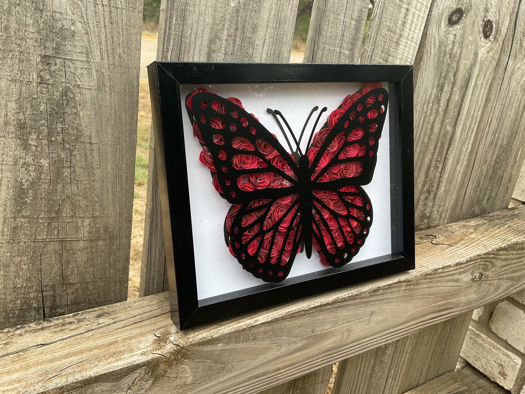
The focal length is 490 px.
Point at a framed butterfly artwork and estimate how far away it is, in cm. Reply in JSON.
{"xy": [280, 181], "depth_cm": 47.8}
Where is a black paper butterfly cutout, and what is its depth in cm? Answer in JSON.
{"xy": [291, 180], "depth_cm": 48.0}
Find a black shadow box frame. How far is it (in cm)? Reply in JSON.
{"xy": [181, 196], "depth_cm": 43.0}
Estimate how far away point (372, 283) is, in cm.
56.0
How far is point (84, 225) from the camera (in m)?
0.464
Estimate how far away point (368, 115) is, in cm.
51.8
